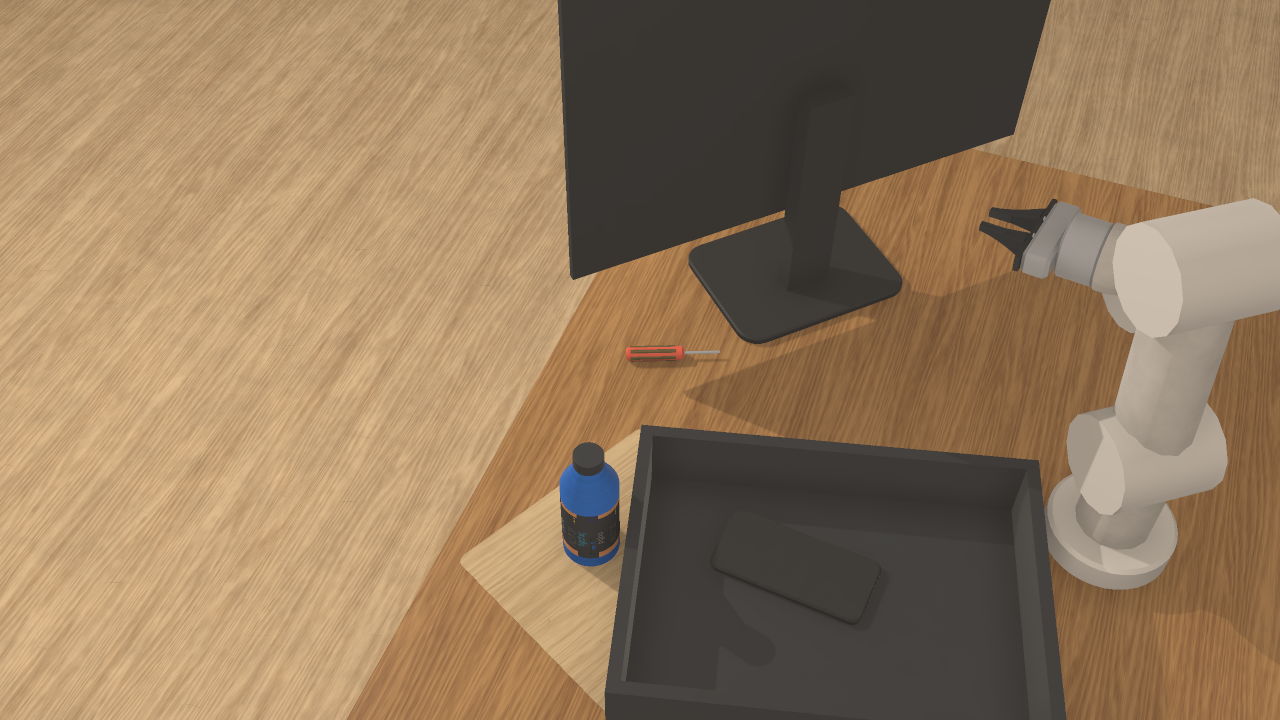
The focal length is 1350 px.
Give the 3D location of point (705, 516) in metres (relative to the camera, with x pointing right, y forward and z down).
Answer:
(0.067, 1.388, 0.161)

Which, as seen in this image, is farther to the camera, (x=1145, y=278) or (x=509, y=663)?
(x=509, y=663)

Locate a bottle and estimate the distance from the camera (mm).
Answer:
(590, 507), 1274 mm

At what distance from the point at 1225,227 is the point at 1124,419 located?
213 mm

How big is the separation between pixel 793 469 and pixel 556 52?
2048 mm

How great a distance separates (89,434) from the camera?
245.0cm

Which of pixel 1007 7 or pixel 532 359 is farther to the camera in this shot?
pixel 532 359

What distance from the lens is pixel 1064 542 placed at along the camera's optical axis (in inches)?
52.55

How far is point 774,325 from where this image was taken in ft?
5.104

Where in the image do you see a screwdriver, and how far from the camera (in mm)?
[660,353], 1520 mm

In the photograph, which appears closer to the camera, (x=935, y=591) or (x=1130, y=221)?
(x=935, y=591)

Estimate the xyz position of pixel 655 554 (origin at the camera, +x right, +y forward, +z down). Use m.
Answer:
(0.016, 1.358, 0.196)

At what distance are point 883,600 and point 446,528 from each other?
1.151 meters

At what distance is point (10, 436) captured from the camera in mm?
2446

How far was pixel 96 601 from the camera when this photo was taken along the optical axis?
2223 millimetres

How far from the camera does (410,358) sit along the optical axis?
2.576 m

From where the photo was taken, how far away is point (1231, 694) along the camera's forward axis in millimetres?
1265

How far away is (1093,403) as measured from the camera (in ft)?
4.907

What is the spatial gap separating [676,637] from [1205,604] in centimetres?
52.4
